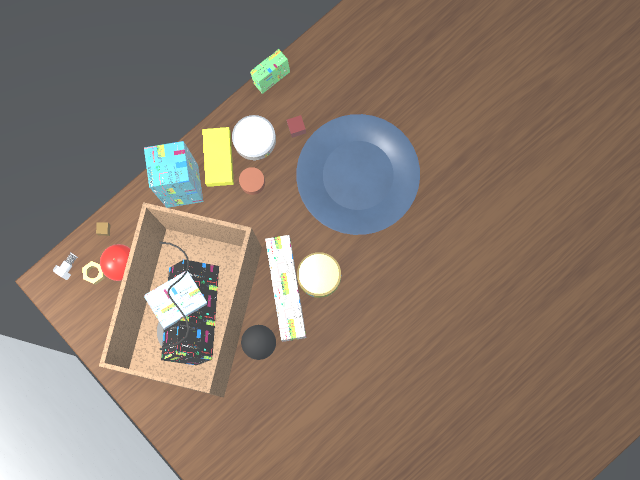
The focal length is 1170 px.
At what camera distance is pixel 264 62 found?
227.2 centimetres

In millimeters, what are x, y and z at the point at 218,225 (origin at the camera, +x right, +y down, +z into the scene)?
(-182, -26, 2095)

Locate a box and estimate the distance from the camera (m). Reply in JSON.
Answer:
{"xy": [181, 296], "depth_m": 2.135}

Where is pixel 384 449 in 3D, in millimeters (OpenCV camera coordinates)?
(122, 397, 2221)

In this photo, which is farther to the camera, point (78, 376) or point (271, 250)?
point (78, 376)

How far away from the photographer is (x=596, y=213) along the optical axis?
228.2cm

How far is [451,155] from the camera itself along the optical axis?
231.2 centimetres

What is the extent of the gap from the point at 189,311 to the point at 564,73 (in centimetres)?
88.2

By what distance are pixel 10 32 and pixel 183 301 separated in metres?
1.581

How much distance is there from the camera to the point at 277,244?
7.396ft

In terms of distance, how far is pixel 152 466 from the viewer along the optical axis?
115.93 inches

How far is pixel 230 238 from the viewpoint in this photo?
222.0 cm

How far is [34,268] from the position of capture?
2.304 meters

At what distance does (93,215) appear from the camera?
2.318 m

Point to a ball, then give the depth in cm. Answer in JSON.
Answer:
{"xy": [258, 342], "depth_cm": 219.7}

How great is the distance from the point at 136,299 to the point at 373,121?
58.1cm

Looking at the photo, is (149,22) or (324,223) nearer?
(324,223)

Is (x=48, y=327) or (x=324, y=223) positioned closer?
(x=324, y=223)

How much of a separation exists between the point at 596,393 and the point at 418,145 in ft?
1.932
